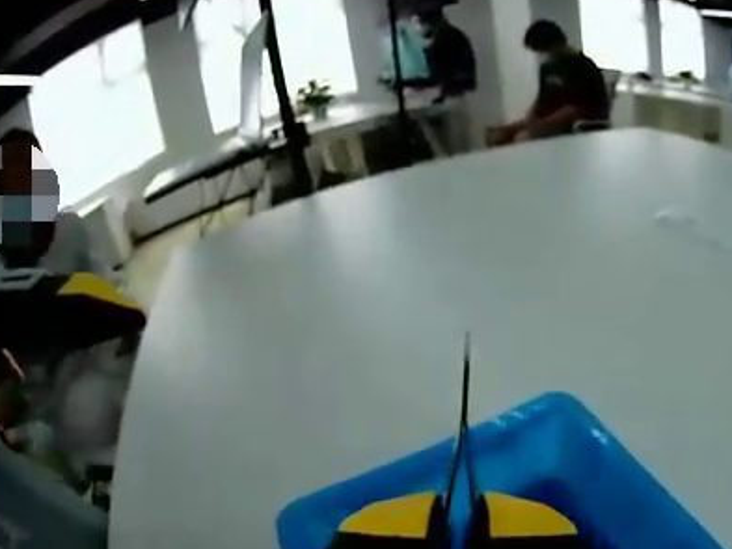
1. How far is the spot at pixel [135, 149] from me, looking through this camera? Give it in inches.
About 138.7 inches
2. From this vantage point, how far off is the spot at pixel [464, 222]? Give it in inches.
About 17.3 inches
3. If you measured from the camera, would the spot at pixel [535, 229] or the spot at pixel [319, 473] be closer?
The spot at pixel [319, 473]
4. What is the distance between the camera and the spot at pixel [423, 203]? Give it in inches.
About 20.7 inches
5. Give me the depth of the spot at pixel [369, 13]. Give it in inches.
About 136.8 inches
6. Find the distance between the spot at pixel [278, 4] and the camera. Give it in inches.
About 128.0 inches
